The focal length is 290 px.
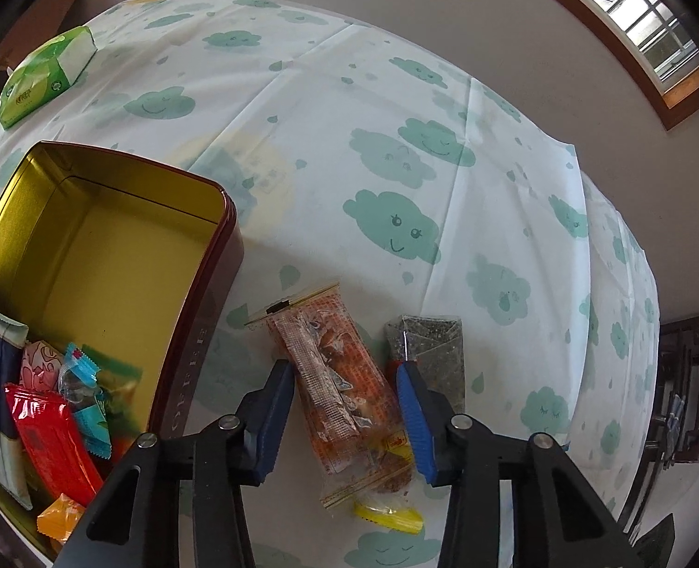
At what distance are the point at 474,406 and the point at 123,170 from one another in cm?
24.8

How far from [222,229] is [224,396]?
8.4 centimetres

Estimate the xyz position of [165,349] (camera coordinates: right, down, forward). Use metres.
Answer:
(-0.097, 0.033, 0.125)

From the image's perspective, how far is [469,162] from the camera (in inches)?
8.49

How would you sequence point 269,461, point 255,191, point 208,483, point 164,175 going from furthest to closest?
point 255,191 → point 164,175 → point 269,461 → point 208,483

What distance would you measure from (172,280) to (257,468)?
0.115m

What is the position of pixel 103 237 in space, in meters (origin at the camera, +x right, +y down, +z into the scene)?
(-0.152, -0.031, 0.127)

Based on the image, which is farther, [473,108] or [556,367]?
[473,108]

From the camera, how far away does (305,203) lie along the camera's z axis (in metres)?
0.166

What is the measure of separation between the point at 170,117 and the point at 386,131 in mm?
169

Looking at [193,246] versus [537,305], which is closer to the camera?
[193,246]

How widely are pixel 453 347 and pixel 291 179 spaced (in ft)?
0.446

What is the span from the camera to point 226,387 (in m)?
0.129

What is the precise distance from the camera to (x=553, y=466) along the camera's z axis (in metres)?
0.050

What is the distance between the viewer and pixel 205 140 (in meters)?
0.160

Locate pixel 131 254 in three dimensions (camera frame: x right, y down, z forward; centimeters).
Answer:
(-12.7, -1.9, 13.0)

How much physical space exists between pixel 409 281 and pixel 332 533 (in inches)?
6.32

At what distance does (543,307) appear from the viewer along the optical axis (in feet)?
0.651

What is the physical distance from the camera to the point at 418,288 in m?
0.170

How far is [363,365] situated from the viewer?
121 millimetres

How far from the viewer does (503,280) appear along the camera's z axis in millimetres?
191

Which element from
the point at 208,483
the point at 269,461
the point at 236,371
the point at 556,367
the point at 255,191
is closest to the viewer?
the point at 208,483
